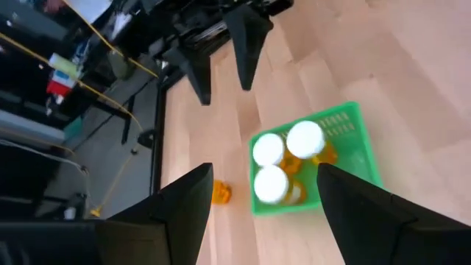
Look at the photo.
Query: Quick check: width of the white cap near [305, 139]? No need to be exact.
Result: 4 centimetres
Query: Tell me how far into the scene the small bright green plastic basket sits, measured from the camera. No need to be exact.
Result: 30 centimetres
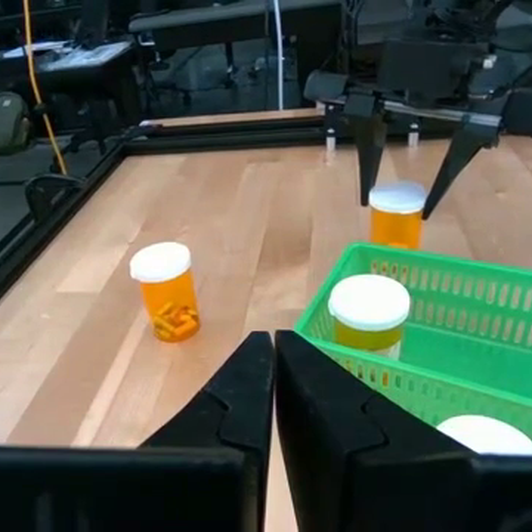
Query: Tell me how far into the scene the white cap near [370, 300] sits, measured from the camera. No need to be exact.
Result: 28 centimetres
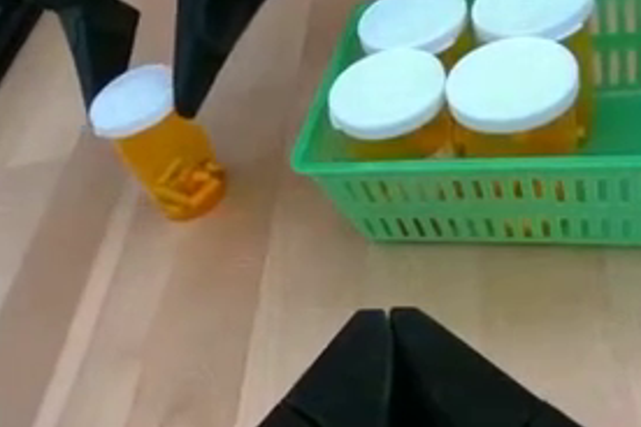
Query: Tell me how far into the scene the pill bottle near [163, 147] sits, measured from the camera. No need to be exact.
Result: 35 centimetres
